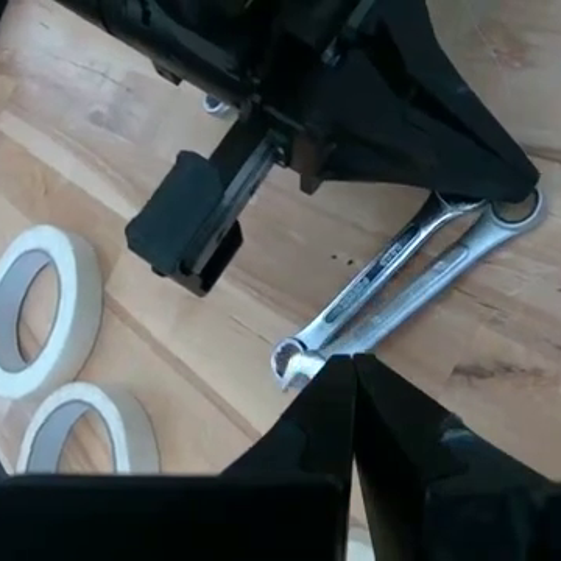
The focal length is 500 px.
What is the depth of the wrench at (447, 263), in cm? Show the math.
True size ≈ 12.8 cm
Edge pixels: (282, 387), (541, 194)
Size in the image = sqrt((541 - 282)^2 + (387 - 194)^2) = 323 px
Distance from the camera = focal length * true size / size in the image = 500 * 12.8 / 323 = 19.8 cm
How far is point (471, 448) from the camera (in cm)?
6.5
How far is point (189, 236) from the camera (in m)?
0.140
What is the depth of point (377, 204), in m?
0.216
